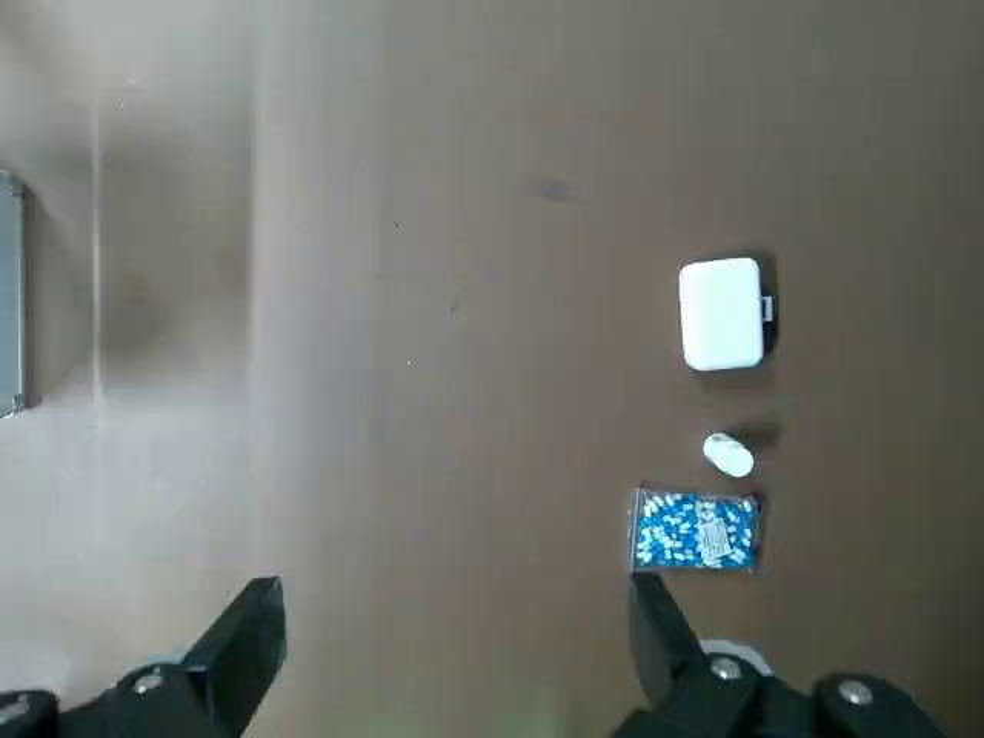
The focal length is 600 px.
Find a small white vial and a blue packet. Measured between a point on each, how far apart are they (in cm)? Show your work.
Small white vial: pixel (732, 460), depth ≈ 59.0 cm
Blue packet: pixel (681, 529), depth ≈ 64.3 cm
Difference in the image plane ≈ 8.9 cm
Depth difference = 64.3 - 59.0 = 5.3 cm
Distance = √(difference in the image plane² + depth difference²) = √(8.9² + 5.3²) = 10.4 cm
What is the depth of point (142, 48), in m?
0.586
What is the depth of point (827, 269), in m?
0.614
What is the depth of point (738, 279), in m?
0.583
